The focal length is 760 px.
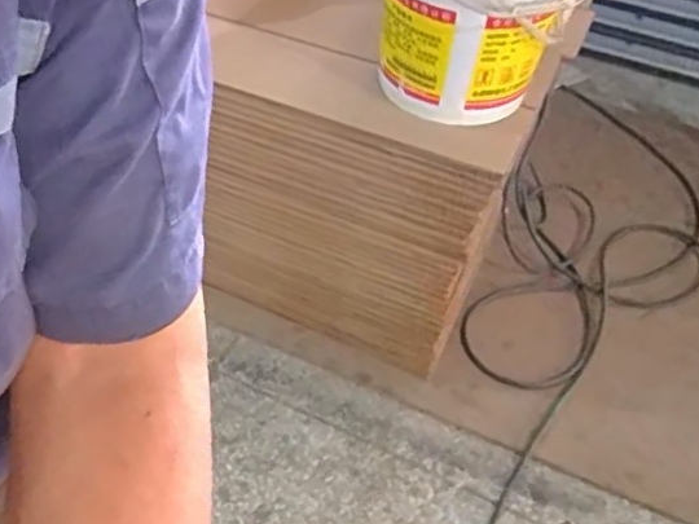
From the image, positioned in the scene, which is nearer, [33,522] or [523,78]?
[33,522]

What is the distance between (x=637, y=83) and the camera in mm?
2356

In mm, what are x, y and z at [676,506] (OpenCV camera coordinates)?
(565, 428, 1454)

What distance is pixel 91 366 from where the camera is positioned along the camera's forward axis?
282mm

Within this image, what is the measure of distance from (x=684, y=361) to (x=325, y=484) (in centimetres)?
80.4

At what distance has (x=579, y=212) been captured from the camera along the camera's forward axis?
1.959 meters

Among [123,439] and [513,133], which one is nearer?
[123,439]

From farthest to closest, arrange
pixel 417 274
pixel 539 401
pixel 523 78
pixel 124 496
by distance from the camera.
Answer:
pixel 539 401
pixel 417 274
pixel 523 78
pixel 124 496

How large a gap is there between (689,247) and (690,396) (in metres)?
0.444

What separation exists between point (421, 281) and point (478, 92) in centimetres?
37.6

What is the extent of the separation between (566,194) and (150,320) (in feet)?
6.018

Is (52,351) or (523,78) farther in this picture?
(523,78)

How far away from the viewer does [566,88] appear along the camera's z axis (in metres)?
2.360

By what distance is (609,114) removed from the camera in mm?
2270

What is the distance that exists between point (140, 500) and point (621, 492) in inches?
52.75

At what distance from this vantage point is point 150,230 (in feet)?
0.868

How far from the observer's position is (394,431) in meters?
1.495

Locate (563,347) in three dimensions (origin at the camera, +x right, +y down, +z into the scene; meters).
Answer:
(0.443, 0.178, 1.699)

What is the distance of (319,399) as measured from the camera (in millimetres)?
1510

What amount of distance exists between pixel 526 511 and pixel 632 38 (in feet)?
5.547

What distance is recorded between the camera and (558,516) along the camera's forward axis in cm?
141.9

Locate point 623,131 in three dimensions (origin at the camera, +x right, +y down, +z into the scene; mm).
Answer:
(739, -364, 2203)

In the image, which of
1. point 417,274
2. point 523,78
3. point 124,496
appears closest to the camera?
point 124,496
